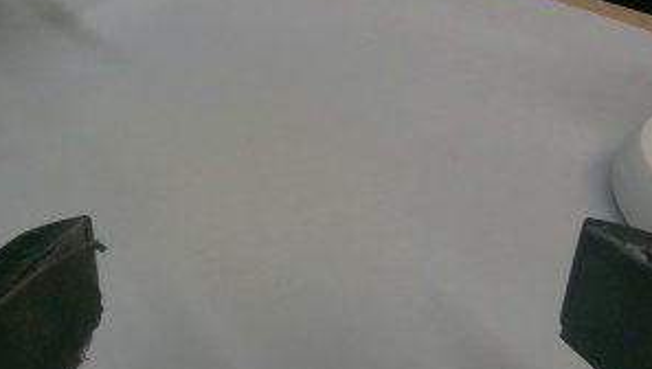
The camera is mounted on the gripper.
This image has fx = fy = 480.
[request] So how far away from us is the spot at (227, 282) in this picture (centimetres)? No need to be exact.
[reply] 18
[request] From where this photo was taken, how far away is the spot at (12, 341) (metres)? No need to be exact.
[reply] 0.06
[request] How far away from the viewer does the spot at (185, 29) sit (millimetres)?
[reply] 343
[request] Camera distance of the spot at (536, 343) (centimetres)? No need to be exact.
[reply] 17
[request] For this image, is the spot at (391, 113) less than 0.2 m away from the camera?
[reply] No
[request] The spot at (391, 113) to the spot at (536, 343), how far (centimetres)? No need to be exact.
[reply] 15
